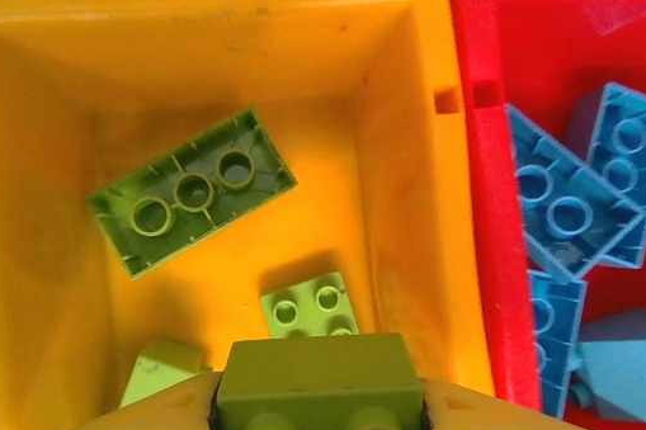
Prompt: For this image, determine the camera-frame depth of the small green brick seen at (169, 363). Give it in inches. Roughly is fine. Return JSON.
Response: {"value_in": 6}

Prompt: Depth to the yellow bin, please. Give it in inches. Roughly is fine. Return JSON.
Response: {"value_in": 6}

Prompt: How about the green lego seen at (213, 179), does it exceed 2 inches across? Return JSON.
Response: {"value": false}

